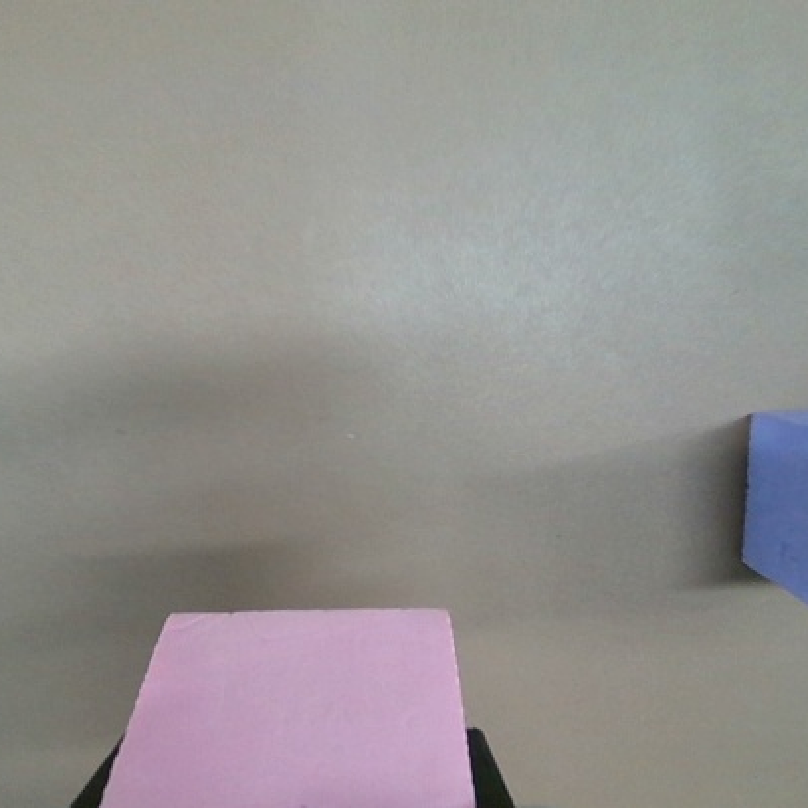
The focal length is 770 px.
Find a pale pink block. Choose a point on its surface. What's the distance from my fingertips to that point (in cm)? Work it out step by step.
Where the fingertips would meet: pixel (304, 757), depth ≈ 16.4 cm
Pale pink block: pixel (286, 807), depth ≈ 11.5 cm
Forward = object depth - fingertip depth = 11.5 - 16.4 = -4.9 cm
Right of the fingertips ≈ 0.0 cm
Down from the fingertips ≈ -1.0 cm
Total distance = √(forward² + right² + down²) = √((-4.9)² + 0.0² + (-1.0)²) = 5.0 cm
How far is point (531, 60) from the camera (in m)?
0.259
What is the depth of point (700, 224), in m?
0.270
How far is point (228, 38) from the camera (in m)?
0.258
